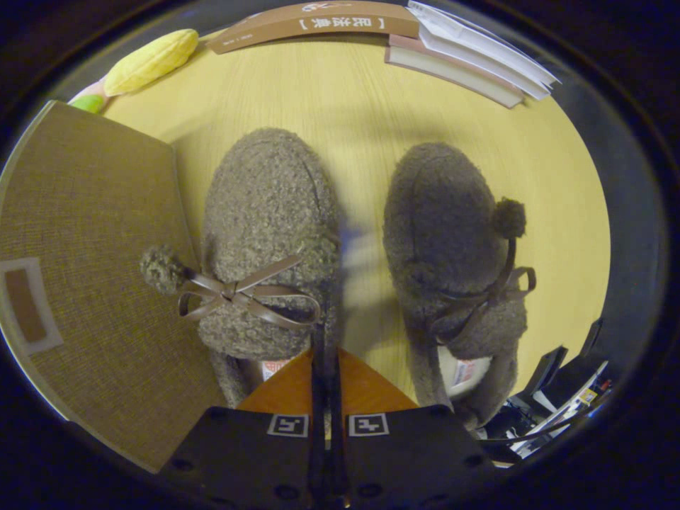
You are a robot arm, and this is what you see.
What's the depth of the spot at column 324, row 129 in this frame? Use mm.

165 mm

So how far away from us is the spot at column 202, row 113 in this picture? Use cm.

16.3 cm

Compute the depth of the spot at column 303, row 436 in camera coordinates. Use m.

0.049 m

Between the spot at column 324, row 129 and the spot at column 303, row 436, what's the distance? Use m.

0.217 m

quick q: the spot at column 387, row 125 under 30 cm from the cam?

Yes

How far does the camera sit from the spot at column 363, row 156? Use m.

0.167 m

